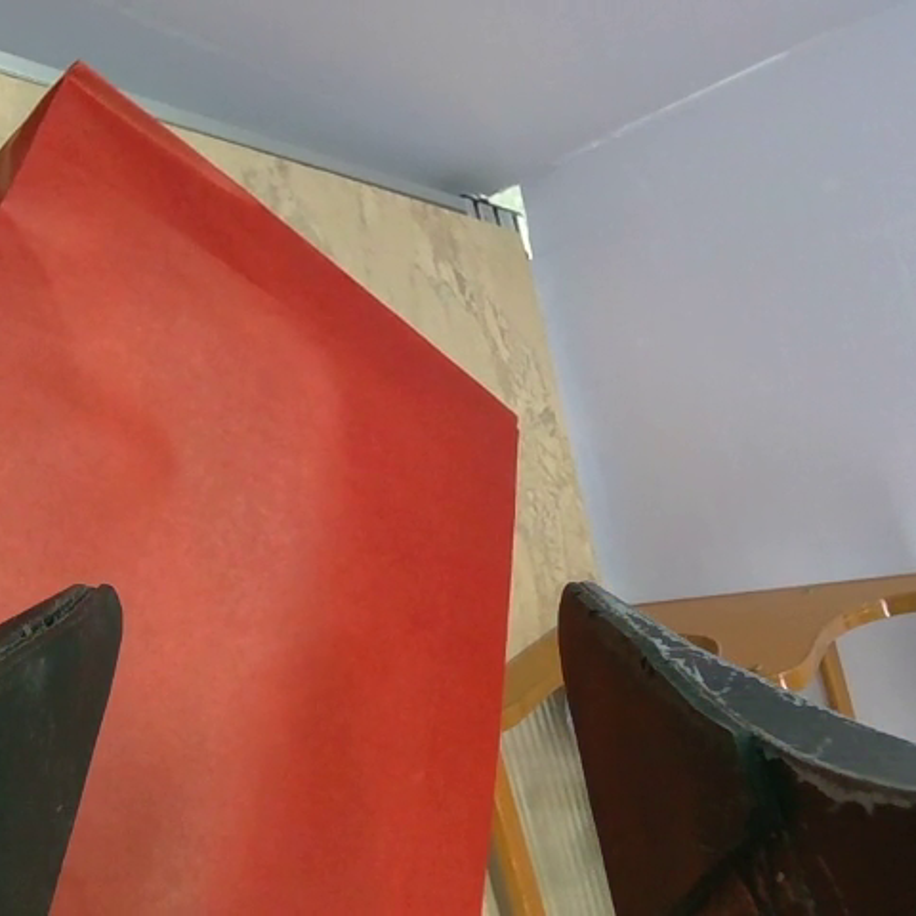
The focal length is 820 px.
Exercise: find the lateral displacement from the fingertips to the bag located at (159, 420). Left by 55 millimetres.
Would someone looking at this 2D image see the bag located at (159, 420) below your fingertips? No.
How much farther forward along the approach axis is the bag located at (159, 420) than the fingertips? 86 millimetres.
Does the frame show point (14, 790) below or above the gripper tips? Below.
